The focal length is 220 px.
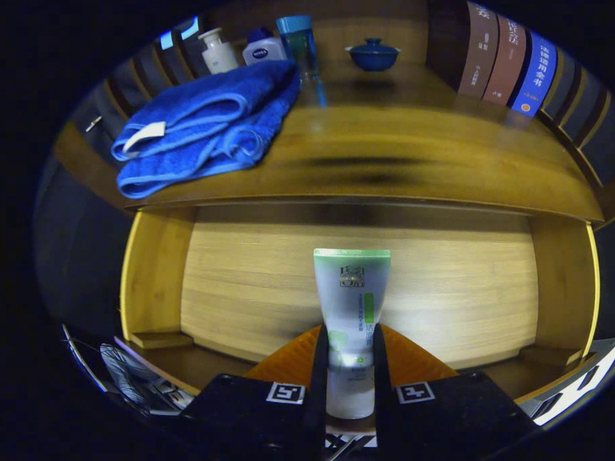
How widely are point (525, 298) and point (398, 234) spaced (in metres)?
0.195

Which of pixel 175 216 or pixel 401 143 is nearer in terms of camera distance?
pixel 401 143

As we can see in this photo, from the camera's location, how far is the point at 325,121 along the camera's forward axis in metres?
0.166

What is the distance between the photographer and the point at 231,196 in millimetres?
150

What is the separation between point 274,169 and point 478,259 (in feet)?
0.769

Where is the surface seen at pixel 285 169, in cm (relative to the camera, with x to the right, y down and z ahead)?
(-1.7, -4.9, 14.9)

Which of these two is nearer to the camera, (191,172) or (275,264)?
(191,172)

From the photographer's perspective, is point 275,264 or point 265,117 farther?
point 275,264

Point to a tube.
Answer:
(351, 307)

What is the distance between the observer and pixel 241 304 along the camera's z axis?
0.802 ft

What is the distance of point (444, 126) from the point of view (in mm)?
138

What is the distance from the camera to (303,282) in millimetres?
235

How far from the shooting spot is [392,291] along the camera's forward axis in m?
0.206

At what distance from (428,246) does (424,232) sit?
0.019m

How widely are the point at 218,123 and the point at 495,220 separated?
1.029 feet

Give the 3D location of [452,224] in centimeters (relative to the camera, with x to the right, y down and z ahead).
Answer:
(16.4, -1.1, 21.2)

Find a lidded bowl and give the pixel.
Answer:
(373,55)

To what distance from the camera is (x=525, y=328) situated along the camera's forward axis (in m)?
0.135

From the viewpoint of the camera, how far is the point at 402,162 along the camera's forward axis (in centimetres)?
13.0
